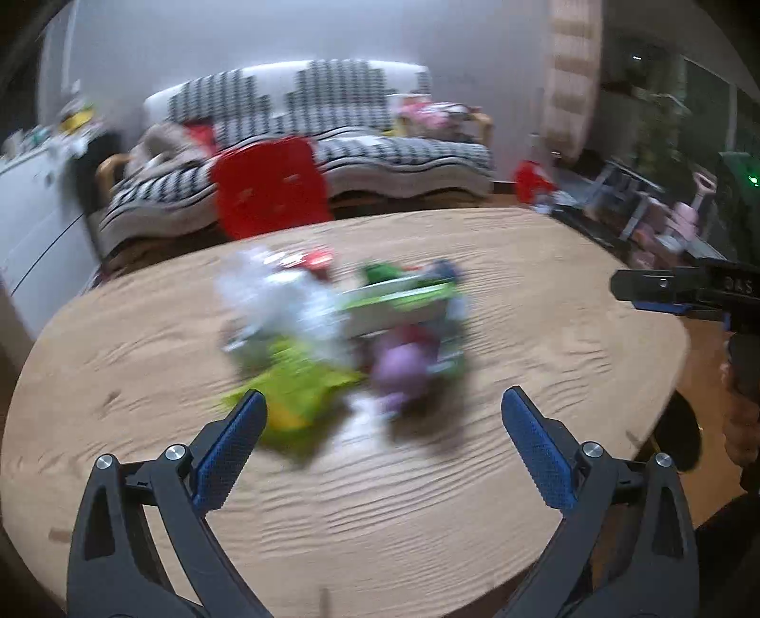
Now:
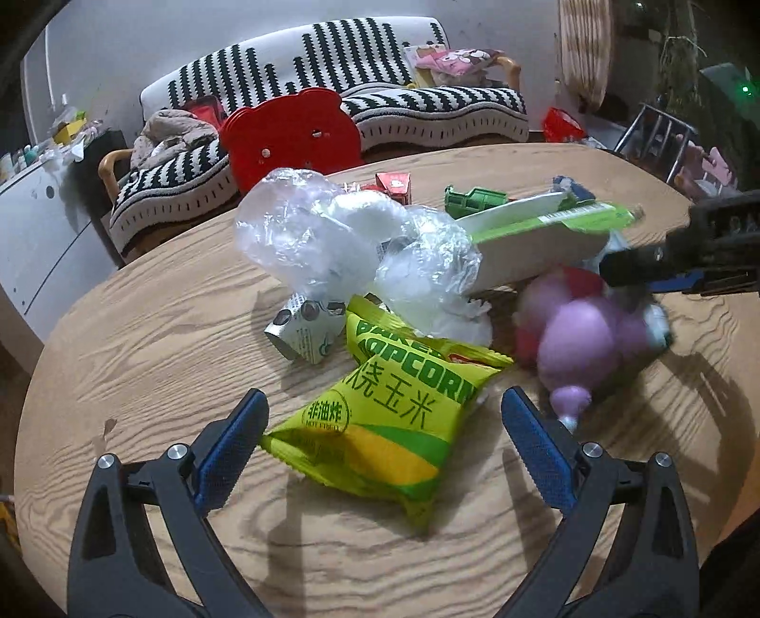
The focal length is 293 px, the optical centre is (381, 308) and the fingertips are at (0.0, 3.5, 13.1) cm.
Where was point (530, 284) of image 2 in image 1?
[381, 334]
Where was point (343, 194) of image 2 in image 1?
[280, 272]
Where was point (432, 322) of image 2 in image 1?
[315, 351]
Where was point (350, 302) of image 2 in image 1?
[274, 337]
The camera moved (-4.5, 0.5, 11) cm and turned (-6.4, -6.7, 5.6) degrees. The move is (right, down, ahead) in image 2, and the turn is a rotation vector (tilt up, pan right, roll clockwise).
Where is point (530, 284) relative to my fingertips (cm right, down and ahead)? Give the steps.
In image 1: (381, 334)
Lens distortion: too large to triangulate
Depth ~ 13.5 cm
Right of the camera ~ 7.6 cm
Down from the camera ~ -1.2 cm
Offset = (right, down, depth) - fingertips = (7.6, -1.2, 13.5) - (0.0, 3.5, 13.1) = (7.6, -4.7, 0.4) cm
Would the fingertips close on that exact spot? no
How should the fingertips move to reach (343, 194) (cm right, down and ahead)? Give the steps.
In image 1: (280, 272)
Lens distortion: too large to triangulate
Depth ~ 14.1 cm
Right of the camera ~ -1.9 cm
Down from the camera ~ -5.8 cm
Offset = (right, down, depth) - fingertips = (-1.9, -5.8, 14.1) - (0.0, 3.5, 13.1) = (-1.9, -9.3, 1.0) cm
Would the fingertips close on that exact spot? no
